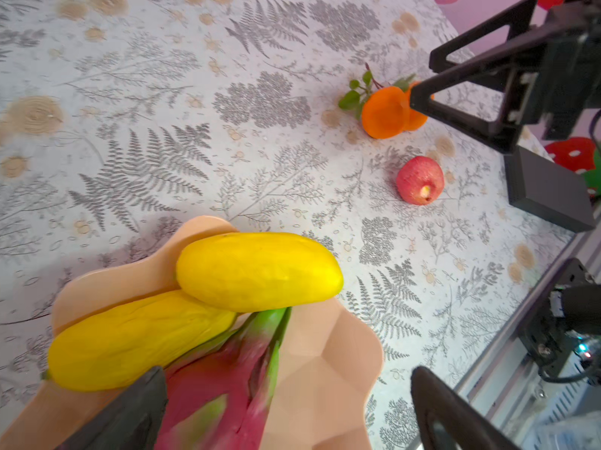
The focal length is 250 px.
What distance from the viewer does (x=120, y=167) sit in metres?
0.25

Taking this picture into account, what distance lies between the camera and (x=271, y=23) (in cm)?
37.6

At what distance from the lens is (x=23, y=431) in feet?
0.45

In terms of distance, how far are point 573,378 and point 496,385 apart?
0.371 feet

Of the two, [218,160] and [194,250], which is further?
[218,160]

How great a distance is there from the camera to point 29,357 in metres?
0.19

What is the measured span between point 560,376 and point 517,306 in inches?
3.59

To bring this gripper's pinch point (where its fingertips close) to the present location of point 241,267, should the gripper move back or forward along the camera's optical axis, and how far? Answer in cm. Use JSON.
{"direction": "forward", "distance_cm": 8.1}

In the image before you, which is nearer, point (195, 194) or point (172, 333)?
point (172, 333)

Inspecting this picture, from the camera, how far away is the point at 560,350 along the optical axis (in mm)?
341

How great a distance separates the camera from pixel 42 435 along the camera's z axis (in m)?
0.14

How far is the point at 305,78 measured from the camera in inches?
14.30

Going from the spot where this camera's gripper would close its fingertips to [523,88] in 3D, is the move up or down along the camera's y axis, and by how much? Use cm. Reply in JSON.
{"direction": "up", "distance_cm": 12.7}

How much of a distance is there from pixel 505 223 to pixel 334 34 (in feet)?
1.26

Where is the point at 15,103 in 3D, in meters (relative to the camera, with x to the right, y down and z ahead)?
(-0.277, -0.111, 0.239)

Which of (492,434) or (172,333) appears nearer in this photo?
(492,434)

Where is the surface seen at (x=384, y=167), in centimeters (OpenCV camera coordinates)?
(11.6, -7.5, 36.0)

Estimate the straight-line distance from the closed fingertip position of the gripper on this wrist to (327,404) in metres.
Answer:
0.16

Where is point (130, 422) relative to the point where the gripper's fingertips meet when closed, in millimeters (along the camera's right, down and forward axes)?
(-46, 0, -22)

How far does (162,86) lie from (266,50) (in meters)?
0.15

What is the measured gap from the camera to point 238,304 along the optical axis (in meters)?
0.18

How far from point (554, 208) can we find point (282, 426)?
1.625 ft

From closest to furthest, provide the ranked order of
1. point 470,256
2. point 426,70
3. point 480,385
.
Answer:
point 480,385 → point 470,256 → point 426,70

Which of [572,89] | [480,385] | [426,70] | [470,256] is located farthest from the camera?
[426,70]

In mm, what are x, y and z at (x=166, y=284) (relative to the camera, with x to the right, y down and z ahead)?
(-105, 44, 193)

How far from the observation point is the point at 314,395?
22.4 centimetres

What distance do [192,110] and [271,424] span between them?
31.7 cm
